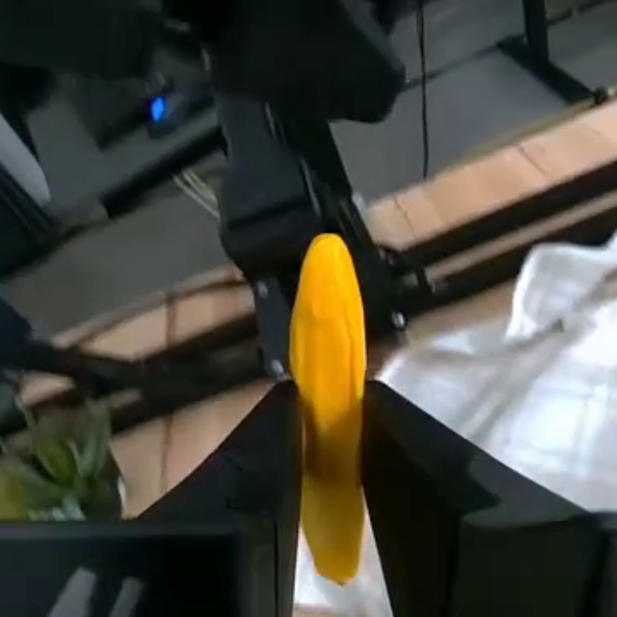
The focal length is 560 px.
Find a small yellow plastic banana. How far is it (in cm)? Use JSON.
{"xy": [328, 352], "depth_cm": 9.7}
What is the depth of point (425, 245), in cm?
49.9
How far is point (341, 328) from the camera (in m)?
0.10
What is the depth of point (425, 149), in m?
2.21
